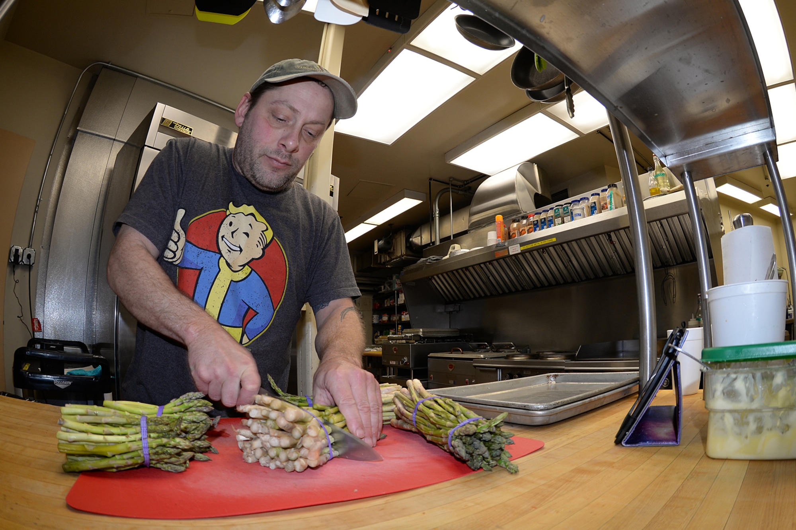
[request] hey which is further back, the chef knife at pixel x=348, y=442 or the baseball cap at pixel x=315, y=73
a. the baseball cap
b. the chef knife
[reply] a
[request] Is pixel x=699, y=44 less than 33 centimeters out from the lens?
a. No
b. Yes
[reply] a
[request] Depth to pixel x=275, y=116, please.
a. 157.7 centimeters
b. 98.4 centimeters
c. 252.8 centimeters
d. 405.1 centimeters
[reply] b
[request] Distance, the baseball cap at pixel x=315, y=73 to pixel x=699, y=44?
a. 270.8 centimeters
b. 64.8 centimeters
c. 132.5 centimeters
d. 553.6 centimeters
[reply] b
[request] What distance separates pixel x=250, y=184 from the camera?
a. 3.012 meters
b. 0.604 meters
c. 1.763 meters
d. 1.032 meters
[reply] d
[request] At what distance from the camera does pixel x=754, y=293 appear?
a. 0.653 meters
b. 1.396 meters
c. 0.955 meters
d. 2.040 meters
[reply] a
